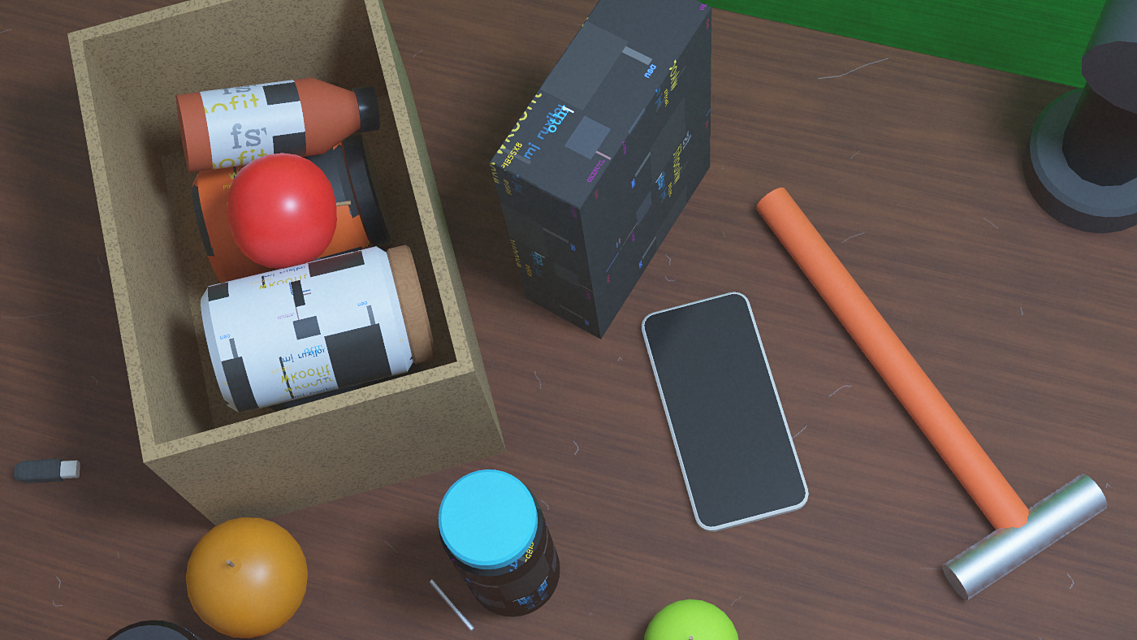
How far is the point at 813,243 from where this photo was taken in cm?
113.8

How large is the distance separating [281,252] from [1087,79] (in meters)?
0.501

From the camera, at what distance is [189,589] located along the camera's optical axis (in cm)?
105.5

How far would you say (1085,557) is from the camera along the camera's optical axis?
42.26 inches

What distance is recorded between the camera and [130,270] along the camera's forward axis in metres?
1.027

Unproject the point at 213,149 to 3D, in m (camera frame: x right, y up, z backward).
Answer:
(-0.230, 0.111, -1.072)

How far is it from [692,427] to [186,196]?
0.410 meters

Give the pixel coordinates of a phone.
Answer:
[724, 412]

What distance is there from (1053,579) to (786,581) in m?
0.171

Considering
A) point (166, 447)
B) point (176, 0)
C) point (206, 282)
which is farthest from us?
point (176, 0)

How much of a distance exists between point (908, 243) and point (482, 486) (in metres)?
0.380

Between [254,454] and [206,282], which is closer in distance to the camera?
[254,454]

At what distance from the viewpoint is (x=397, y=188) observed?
1.202 metres

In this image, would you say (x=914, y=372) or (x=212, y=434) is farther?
(x=914, y=372)

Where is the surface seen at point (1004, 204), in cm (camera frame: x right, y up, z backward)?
(30.7, 8.1, -116.5)

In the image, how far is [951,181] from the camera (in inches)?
46.23

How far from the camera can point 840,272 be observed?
3.707ft

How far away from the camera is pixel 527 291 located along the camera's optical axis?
45.22 inches
